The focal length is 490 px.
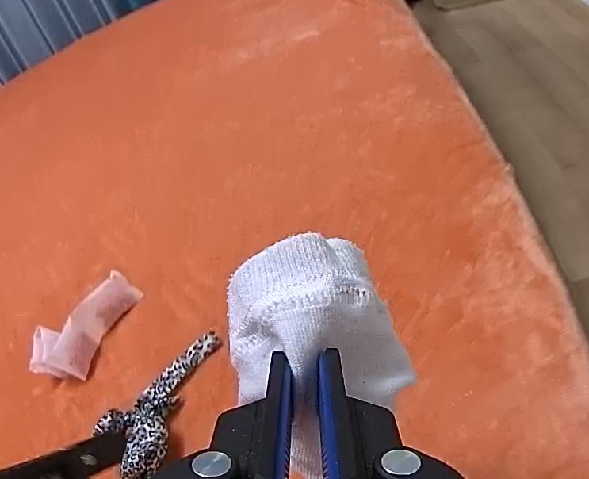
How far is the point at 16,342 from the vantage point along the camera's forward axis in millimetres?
463

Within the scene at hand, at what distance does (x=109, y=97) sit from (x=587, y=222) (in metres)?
1.001

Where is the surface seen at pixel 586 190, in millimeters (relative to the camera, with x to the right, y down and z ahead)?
(640, -110, 944)

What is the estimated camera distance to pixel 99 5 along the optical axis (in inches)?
73.66

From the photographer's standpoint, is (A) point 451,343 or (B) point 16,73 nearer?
(A) point 451,343

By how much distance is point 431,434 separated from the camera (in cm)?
25.7

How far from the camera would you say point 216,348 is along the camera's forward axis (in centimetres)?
36.4

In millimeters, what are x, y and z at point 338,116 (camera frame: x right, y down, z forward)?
(48, -136, 529)

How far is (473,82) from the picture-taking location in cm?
137.2

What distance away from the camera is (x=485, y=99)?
129.1 centimetres

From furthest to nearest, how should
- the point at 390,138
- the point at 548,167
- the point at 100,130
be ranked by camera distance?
the point at 548,167 → the point at 100,130 → the point at 390,138

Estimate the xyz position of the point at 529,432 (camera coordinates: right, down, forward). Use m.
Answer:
(0.130, 0.107, 0.236)

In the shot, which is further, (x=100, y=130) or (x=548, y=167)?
(x=548, y=167)

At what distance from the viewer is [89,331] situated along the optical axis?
1.340 feet

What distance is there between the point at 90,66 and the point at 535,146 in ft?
3.770

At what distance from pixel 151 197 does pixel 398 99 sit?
301 mm

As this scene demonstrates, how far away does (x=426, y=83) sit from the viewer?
1.733ft

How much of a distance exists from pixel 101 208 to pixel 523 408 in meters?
0.523

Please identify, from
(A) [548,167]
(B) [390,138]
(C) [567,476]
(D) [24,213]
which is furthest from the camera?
(A) [548,167]

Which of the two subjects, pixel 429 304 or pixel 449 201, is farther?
pixel 449 201

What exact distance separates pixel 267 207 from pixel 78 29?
1.994 metres

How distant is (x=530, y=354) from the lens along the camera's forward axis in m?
0.271

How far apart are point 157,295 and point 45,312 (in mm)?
156
